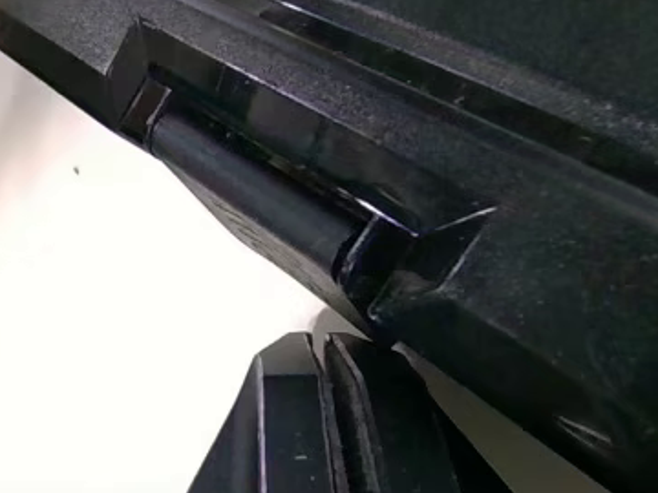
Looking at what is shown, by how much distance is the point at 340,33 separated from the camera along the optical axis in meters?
0.07

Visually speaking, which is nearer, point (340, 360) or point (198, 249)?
point (340, 360)

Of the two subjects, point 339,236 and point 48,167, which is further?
point 48,167

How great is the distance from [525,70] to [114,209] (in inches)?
3.41

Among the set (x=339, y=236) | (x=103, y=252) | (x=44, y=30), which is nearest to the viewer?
(x=339, y=236)

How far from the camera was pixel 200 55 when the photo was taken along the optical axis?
8.0cm

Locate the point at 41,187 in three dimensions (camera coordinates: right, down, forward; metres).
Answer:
(-0.060, -0.013, 0.146)

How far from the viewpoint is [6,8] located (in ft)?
0.34

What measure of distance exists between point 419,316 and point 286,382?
18 millimetres

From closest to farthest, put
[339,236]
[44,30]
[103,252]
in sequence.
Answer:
[339,236]
[44,30]
[103,252]

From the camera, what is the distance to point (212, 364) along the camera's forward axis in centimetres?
11.3

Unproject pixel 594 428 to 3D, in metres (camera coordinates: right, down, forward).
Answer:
(0.021, 0.015, 0.061)

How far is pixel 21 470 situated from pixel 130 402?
0.03 metres

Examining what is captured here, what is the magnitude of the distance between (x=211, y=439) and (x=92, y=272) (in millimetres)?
43

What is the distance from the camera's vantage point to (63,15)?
9.7cm

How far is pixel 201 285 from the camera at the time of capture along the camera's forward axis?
0.386ft

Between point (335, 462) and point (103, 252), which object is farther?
point (103, 252)

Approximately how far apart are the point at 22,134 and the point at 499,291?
0.12 metres

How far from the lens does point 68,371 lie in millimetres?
129

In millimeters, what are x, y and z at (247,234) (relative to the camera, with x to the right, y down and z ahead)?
(-10, -1, 86)

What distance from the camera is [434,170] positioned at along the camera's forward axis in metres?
0.07

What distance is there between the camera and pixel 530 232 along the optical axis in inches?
2.51
